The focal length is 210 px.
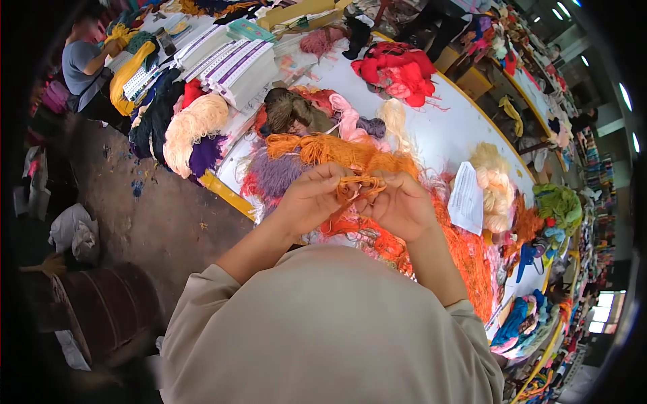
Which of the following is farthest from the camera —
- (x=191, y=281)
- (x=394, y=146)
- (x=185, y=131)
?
(x=394, y=146)

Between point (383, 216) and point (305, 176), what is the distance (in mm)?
136

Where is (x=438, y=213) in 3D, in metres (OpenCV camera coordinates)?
(0.421, 0.036, 0.735)

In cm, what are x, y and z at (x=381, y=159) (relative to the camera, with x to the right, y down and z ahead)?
(18.7, -16.3, 73.5)

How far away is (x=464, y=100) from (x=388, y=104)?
0.564 m

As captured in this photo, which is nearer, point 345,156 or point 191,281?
point 191,281

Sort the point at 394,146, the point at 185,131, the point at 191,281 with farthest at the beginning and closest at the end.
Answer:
1. the point at 394,146
2. the point at 185,131
3. the point at 191,281

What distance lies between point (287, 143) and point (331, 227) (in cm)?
31.8

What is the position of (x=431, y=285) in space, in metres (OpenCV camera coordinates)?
(0.168, 0.135, 0.297)

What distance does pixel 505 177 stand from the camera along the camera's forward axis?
0.779m

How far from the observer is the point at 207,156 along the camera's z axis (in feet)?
2.156

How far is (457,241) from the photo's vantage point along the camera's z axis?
745mm

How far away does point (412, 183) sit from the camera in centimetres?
26.8

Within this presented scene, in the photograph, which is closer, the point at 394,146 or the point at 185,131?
the point at 185,131

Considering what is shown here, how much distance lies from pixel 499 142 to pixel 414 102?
674mm

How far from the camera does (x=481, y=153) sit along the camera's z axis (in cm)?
87.1

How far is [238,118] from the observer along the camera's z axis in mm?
719

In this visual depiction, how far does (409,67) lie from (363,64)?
8.68 inches

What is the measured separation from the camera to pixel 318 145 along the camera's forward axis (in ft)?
1.872

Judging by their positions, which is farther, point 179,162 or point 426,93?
point 426,93

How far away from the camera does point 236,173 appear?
2.303 feet

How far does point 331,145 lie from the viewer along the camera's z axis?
581mm

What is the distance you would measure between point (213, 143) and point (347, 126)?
504 millimetres
